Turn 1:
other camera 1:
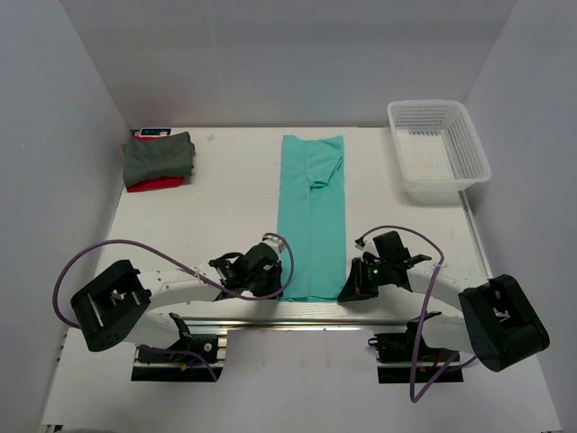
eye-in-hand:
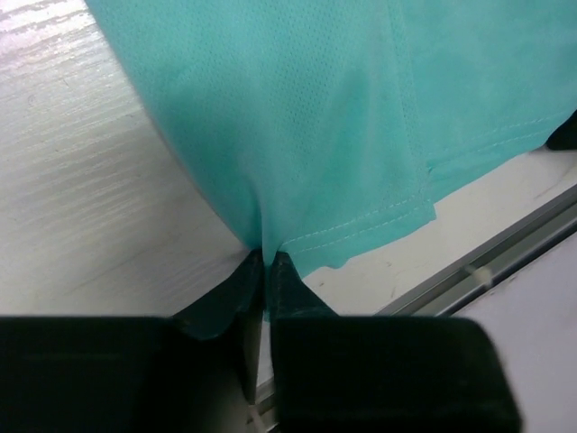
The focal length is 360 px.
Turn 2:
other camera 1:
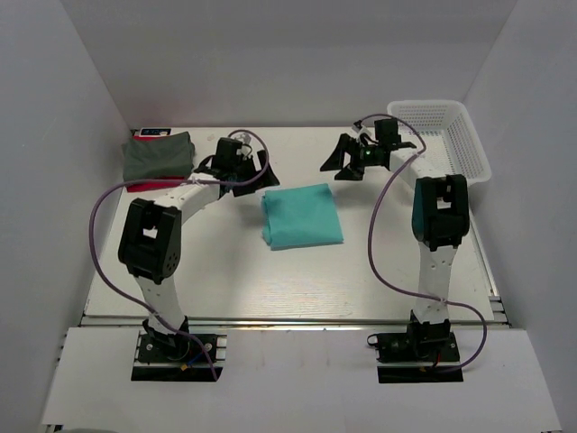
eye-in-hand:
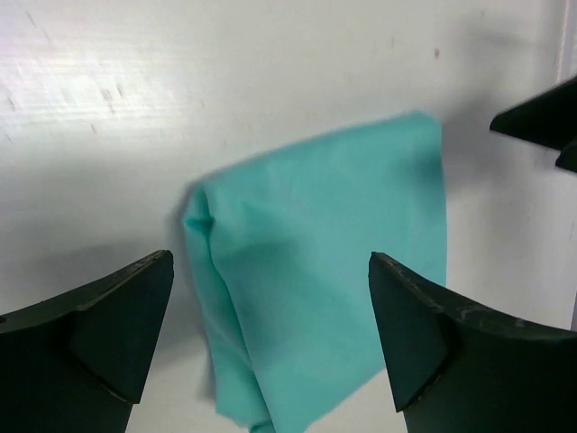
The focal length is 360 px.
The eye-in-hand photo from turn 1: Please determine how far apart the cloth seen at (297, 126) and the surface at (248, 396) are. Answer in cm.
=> 9.3 cm
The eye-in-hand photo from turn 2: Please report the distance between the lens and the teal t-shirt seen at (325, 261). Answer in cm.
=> 24.3 cm
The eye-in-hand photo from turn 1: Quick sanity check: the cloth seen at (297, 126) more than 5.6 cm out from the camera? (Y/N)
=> Y
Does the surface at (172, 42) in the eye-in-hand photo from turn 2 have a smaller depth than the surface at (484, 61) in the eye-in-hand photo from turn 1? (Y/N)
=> N
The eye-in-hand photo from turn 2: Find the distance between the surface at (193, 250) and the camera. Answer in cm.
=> 20.0 cm
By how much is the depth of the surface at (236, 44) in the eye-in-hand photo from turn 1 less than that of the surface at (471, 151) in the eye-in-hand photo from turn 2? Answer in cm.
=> 24.1 cm
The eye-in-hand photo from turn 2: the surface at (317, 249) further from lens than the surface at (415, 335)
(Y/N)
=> Y
